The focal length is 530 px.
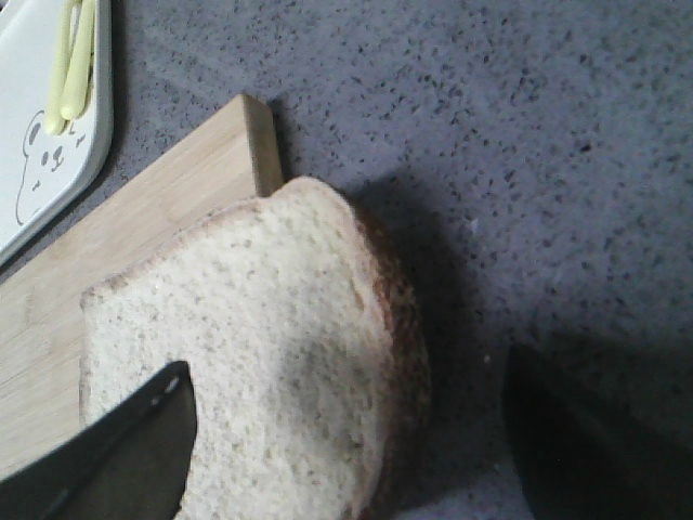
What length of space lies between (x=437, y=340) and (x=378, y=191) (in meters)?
0.06

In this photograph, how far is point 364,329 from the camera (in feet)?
0.43

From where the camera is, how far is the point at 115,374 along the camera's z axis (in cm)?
19.0

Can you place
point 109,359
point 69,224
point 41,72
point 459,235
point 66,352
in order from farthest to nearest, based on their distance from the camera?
point 41,72 > point 69,224 > point 66,352 > point 109,359 > point 459,235

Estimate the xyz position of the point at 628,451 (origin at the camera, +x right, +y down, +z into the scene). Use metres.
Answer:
(0.039, 0.028, 0.073)

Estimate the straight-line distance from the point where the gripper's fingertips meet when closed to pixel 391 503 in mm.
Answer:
28

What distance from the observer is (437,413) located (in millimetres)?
148

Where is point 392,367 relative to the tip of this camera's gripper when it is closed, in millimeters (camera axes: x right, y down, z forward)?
(8, -4, 6)

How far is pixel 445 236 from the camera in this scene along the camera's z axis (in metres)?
0.16

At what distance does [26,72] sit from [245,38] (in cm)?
27.6

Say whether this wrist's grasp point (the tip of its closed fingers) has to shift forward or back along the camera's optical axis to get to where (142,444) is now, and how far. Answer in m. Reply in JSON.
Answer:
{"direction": "back", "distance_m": 0.030}

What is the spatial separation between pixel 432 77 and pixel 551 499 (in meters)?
0.13

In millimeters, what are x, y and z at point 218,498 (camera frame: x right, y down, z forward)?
(-34, 68, 145)

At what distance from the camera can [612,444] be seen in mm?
75

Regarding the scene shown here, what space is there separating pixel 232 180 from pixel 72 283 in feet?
0.38

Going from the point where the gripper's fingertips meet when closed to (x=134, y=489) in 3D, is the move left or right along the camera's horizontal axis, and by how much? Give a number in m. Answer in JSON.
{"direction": "left", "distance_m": 0.035}

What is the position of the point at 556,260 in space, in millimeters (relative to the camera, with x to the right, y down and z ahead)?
(55, 3, 138)

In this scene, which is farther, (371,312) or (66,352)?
(66,352)

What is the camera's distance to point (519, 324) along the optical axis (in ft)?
0.46

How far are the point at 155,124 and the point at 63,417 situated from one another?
0.496 feet

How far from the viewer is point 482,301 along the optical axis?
148 millimetres

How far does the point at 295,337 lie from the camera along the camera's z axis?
142 millimetres

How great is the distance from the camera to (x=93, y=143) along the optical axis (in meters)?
0.29

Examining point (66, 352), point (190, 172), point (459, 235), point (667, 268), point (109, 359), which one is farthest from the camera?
point (66, 352)

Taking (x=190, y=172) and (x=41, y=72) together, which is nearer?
(x=190, y=172)

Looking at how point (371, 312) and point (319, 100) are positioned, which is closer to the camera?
point (371, 312)

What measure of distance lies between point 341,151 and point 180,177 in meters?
0.08
